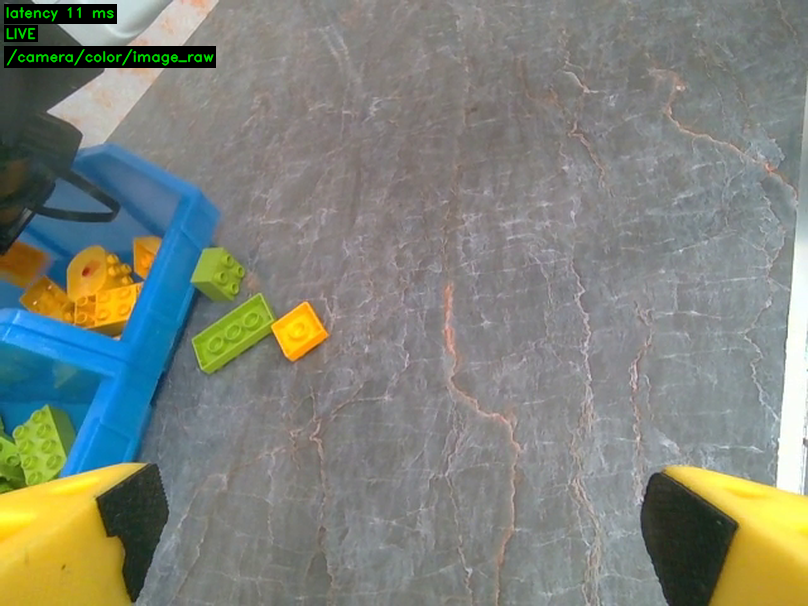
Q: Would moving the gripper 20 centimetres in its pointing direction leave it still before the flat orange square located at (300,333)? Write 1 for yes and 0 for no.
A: 1
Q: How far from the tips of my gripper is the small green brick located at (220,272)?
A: 32.7 centimetres
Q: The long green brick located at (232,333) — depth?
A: 37.2 centimetres
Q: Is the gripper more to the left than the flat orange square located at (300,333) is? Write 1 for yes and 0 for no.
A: 0
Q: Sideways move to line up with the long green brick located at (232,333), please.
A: 13.0 centimetres to the left
